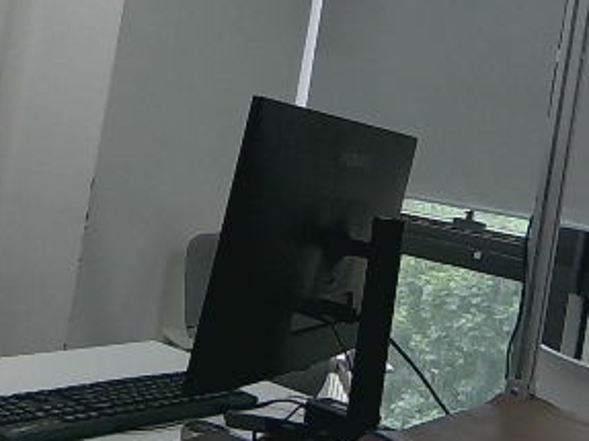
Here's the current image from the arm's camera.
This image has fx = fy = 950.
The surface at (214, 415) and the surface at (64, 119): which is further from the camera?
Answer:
The surface at (64, 119)
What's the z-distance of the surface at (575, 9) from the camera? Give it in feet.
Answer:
4.2 feet
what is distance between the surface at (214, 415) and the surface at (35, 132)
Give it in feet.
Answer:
4.0 feet
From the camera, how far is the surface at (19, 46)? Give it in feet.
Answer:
7.8 feet
